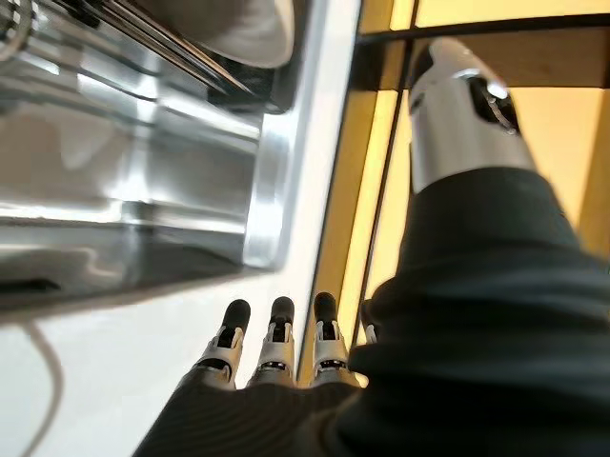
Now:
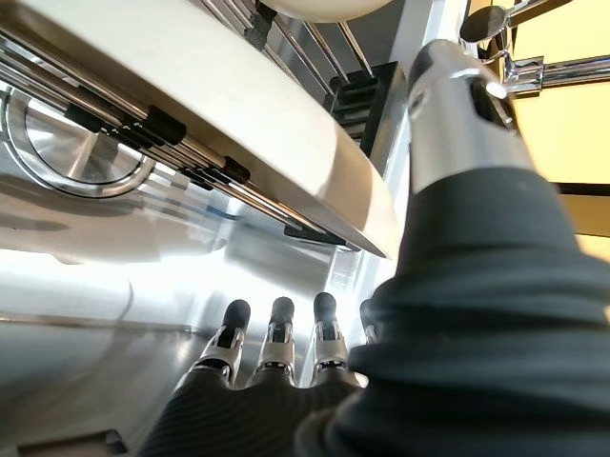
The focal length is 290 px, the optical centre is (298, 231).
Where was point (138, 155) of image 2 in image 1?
[9, 14]
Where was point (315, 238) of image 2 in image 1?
[242, 100]
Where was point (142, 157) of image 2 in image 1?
[13, 13]
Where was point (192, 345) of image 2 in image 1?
[136, 239]
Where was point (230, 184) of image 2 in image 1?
[116, 3]
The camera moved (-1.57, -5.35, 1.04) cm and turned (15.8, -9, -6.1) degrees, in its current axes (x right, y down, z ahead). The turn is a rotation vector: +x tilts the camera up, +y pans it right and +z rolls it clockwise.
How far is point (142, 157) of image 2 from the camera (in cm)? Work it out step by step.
Same point in image 1: (13, 13)
Lens distortion: small
With the camera's turn undone = (13, 13) rotated by (-15.8, 9, 6.1) degrees = (137, 116)
Shift in y = 116 - 157 = -41 px
Pixels from centre = 116 - 231 = -115 px
Depth = (focal length · move down - pixels from centre · move ahead) / shift = (290 · (-5.35) - (-115) · 1.04) / (-41) = (-1551.5 - (-119.6)) / (-41) = -1431.9 / (-41) = 34.9 cm
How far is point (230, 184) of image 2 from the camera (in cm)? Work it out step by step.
Same point in image 1: (116, 3)
Lens distortion: small
With the camera's turn undone = (116, 3) rotated by (-15.8, 9, 6.1) degrees = (211, 110)
Shift in y = 110 - 184 = -74 px
Pixels from centre = 110 - 231 = -121 px
Depth = (focal length · move down - pixels from centre · move ahead) / shift = (290 · (-5.35) - (-121) · 1.04) / (-74) = (-1551.5 - (-125.84)) / (-74) = -1425.66 / (-74) = 19.3 cm
